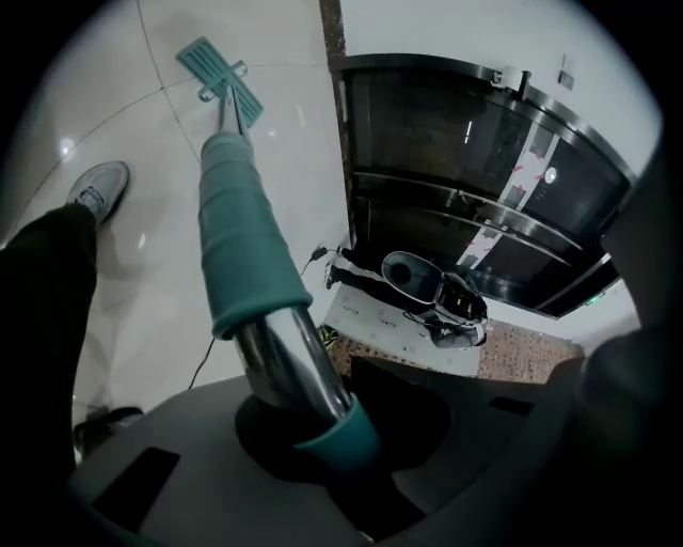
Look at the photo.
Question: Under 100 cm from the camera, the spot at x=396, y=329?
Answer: no

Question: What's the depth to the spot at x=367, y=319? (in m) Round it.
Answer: 1.87 m

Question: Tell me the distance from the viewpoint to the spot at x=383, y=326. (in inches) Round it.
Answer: 73 in

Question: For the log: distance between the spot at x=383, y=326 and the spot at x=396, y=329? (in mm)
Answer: 166 mm

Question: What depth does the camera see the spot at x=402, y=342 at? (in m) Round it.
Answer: 1.79 m

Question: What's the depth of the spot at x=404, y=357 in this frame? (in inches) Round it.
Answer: 68 in

